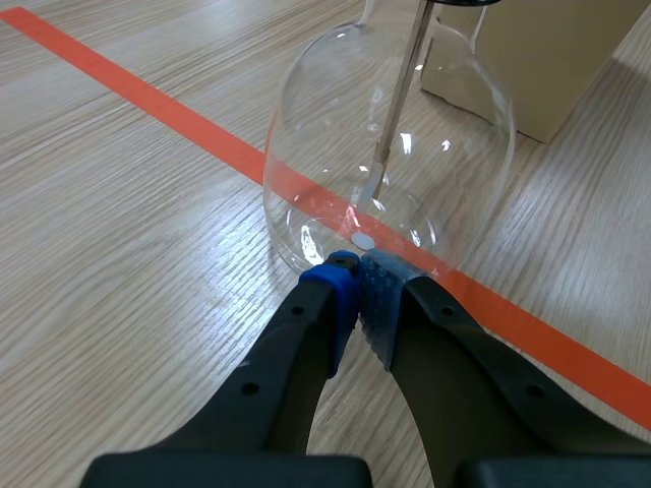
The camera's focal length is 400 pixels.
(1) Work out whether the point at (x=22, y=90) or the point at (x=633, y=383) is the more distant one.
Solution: The point at (x=22, y=90) is the more distant one.
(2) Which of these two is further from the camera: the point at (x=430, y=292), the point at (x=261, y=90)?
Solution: The point at (x=261, y=90) lies farther out.
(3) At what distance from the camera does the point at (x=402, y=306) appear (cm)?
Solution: Looks like 10.3 cm.
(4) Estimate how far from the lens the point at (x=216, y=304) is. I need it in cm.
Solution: Roughly 16.9 cm.
